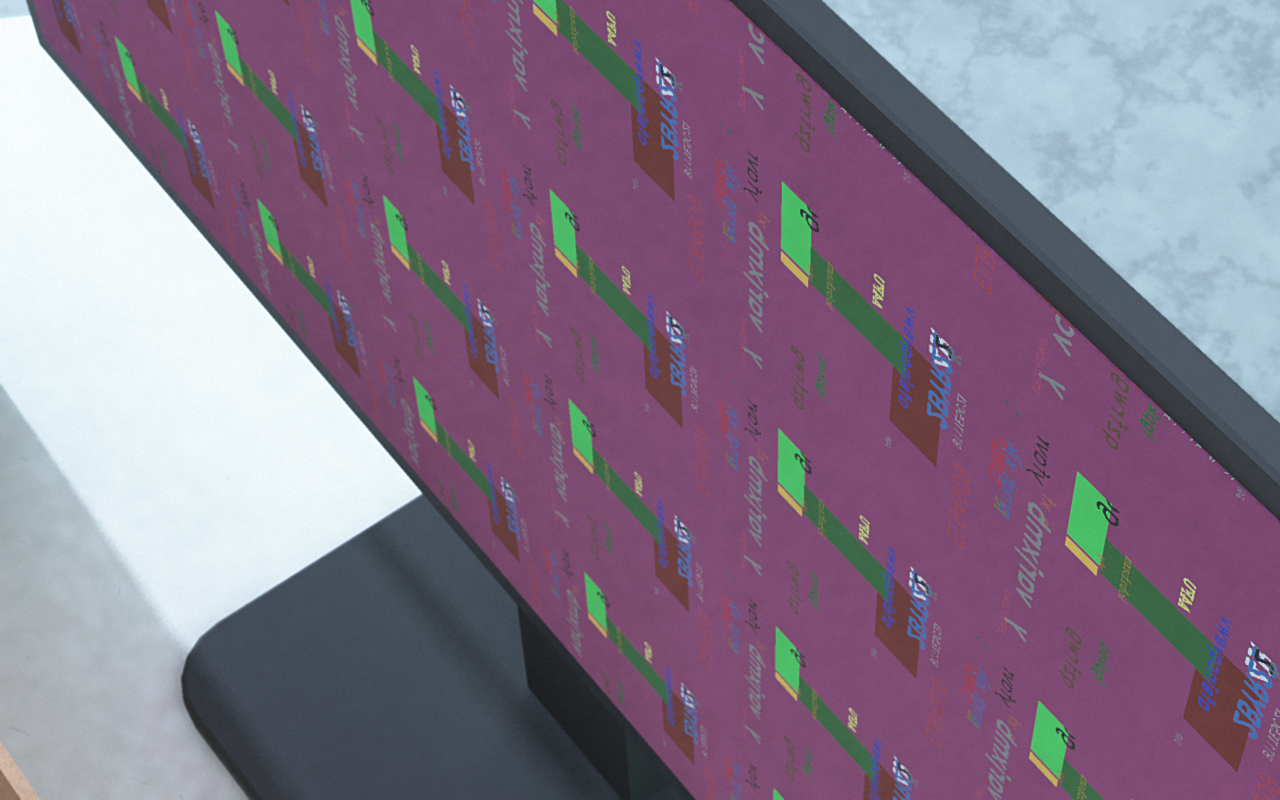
the surface at x=576, y=166 depth from viewpoint: 61.3cm.
farther object (the surface at x=268, y=106 | the surface at x=321, y=659): The surface at x=321, y=659.
the surface at x=457, y=635 depth: 93.3cm.
deeper of the surface at x=162, y=353 and the surface at x=289, y=283: The surface at x=162, y=353.
the surface at x=321, y=659 ↔ the surface at x=632, y=759 distance: 11.9cm.
range the surface at x=576, y=166 to the surface at x=289, y=283: 26.6cm.
depth of the surface at x=632, y=759: 87.1cm.
